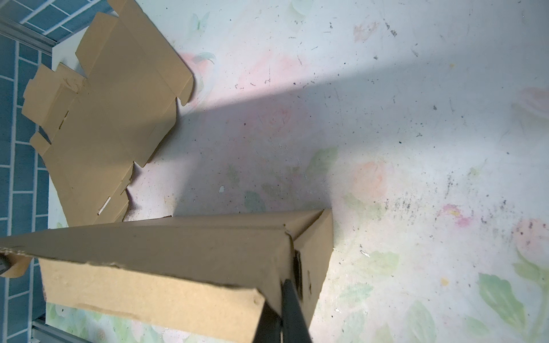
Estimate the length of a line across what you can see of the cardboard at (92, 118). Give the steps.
True size ~ 45.9 cm
Edges: (55, 187), (148, 19)
Size in the image = sqrt((148 - 55)**2 + (187 - 19)**2) = 192 px
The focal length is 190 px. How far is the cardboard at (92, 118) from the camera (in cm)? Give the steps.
Depth = focal length * true size / size in the image = 190 * 45.9 / 192 = 45.4 cm
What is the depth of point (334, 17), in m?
0.27
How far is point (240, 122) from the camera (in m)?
0.31
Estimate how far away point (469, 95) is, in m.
0.21
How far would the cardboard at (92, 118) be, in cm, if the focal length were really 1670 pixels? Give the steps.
Depth = focal length * true size / size in the image = 1670 * 45.9 / 192 = 399.2 cm
